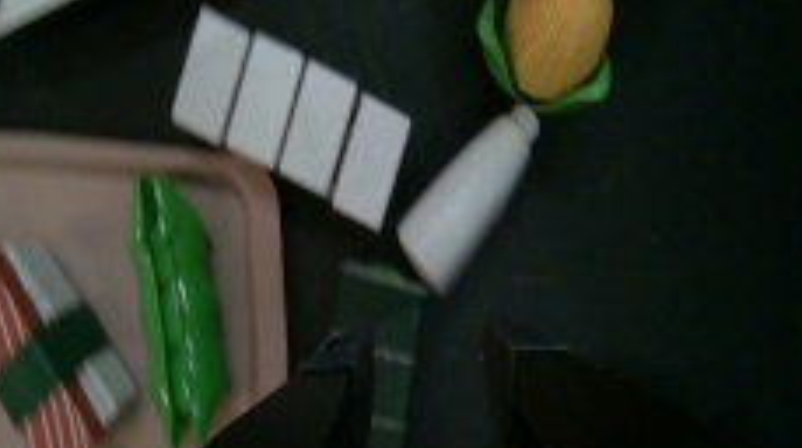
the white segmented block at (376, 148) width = 2.3 centimetres
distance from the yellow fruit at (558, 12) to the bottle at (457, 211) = 7.1 centimetres
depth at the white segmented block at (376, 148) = 23.3 centimetres
